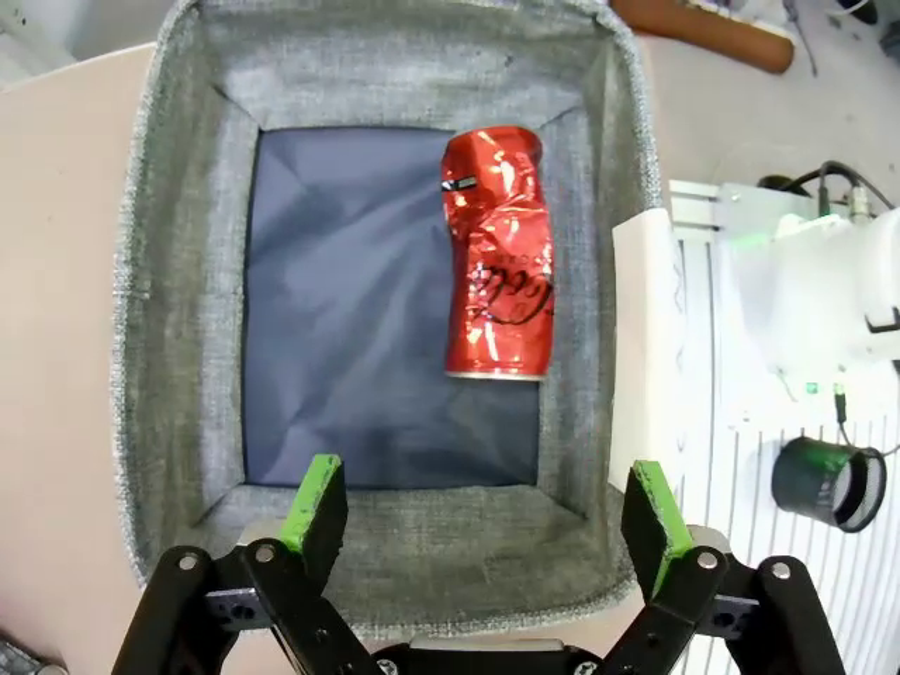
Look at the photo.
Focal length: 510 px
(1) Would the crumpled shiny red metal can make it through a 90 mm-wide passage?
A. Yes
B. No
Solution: A
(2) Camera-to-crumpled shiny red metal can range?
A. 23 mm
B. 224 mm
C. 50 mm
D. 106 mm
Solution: B
